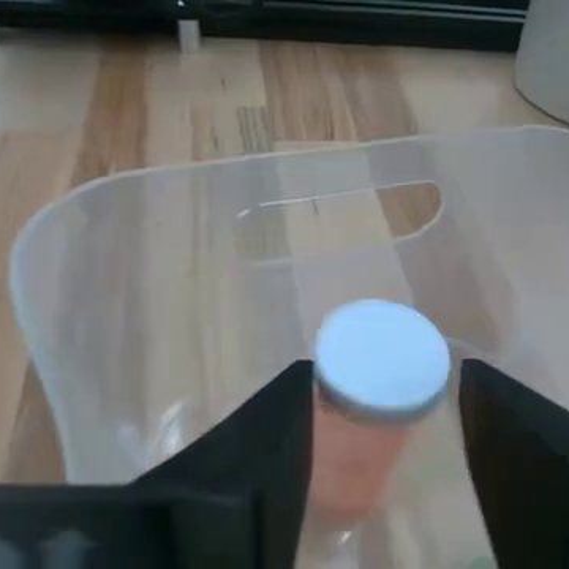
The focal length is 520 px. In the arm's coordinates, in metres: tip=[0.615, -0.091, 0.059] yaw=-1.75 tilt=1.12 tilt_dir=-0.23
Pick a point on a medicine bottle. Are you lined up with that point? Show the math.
Medicine bottle: pixel (372, 414)
Going straight down, the gripper lands at: (372, 374)
Error right in the picture ≈ -0.002 m
Error up in the picture ≈ -0.013 m
Picture right, in the arm's axes = (cos(yaw), sin(yaw)) = (cos(-1.75), sin(-1.75)) = (-0.178, -0.984)
Picture up, in the arm's axes = (-sin(yaw), cos(yaw)) = (0.984, -0.178)
Move = error right × picture right + error up × picture up = -0.002 × (-0.178, -0.984) + (-0.013) × (0.984, -0.178) = (-0.012, 0.004) m
Target = tip + move = (0.615, -0.091) + (-0.012, 0.004) = (0.603, -0.087) m
Length of the move = √((-0.012)² + 0.004²) = 0.013 m
Lined up (within 0.02 m)? 0.013 < 0.02, so yes
